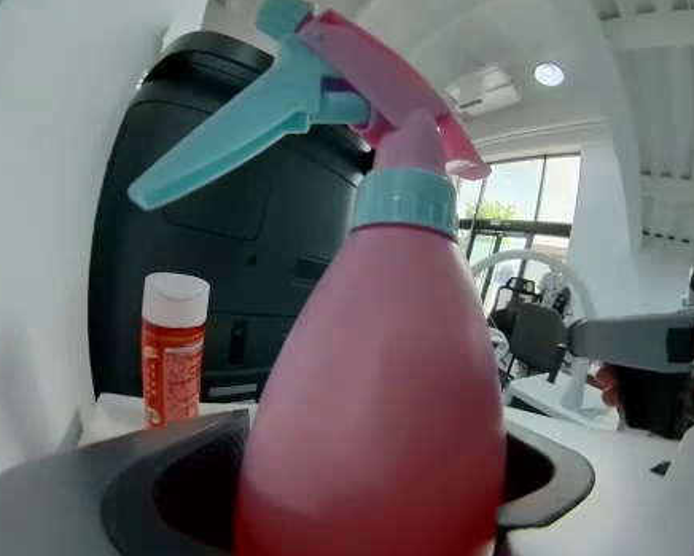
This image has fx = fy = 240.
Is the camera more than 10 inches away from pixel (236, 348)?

yes

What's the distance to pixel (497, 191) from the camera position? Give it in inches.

approx. 205.9 inches

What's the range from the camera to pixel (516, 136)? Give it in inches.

approx. 170.5 inches

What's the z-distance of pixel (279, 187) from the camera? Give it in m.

approx. 0.420 metres

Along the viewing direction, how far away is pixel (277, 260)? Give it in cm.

approx. 44.7 centimetres

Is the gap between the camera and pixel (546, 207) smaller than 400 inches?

yes

